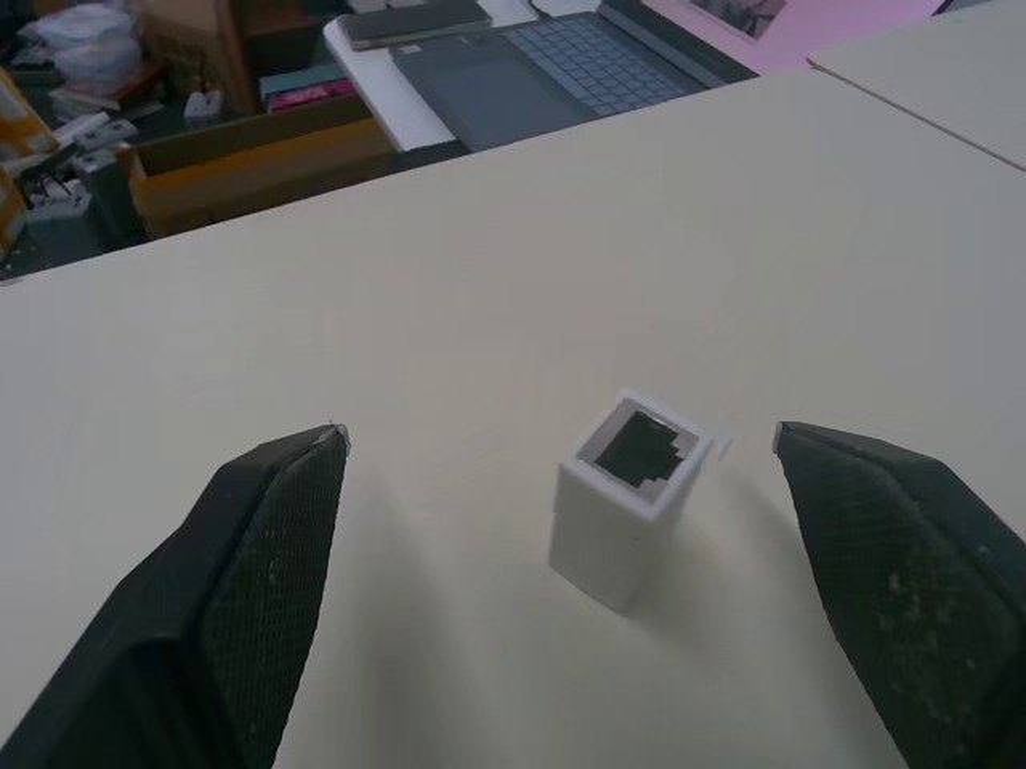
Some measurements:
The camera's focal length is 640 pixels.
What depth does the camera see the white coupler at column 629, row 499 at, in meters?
Roughly 0.089 m.
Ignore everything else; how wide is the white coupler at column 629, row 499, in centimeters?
Just about 1.7 cm.
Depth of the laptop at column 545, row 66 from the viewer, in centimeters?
The camera is 52.4 cm from the laptop at column 545, row 66.
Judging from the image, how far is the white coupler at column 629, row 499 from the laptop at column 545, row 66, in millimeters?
Estimated: 520 mm.
